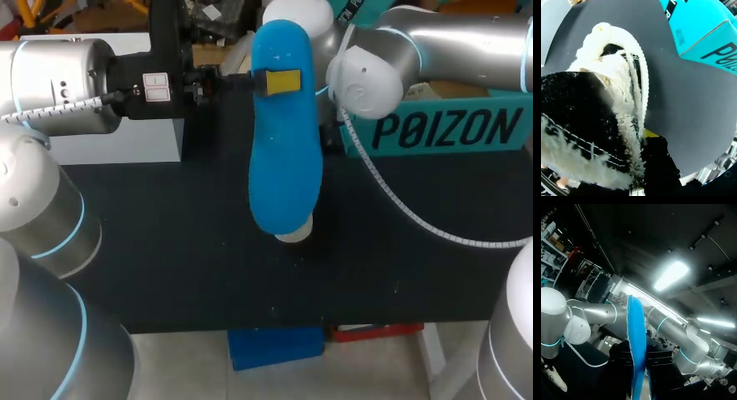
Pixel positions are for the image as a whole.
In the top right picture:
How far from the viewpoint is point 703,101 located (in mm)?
193

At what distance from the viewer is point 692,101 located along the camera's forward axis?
18.8cm

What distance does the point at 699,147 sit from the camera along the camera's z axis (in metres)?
0.194

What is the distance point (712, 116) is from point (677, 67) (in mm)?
179

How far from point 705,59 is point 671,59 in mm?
96

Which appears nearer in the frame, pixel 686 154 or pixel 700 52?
pixel 700 52

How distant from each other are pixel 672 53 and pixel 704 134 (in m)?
0.235

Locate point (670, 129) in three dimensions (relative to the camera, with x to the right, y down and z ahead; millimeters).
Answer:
(69, 69, 180)

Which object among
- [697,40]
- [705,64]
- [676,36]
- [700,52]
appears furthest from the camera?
[705,64]

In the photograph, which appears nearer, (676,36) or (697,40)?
(697,40)

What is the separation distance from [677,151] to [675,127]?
0.072m

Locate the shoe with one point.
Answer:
(609, 106)

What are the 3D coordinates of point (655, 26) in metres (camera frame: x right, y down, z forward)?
(0.044, -0.185, 0.178)

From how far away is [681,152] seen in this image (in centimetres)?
18.5

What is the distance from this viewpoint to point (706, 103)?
0.638 ft

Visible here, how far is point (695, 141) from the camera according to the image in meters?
0.191

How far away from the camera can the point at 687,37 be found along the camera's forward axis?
0.137 meters

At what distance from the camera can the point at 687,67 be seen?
0.613ft
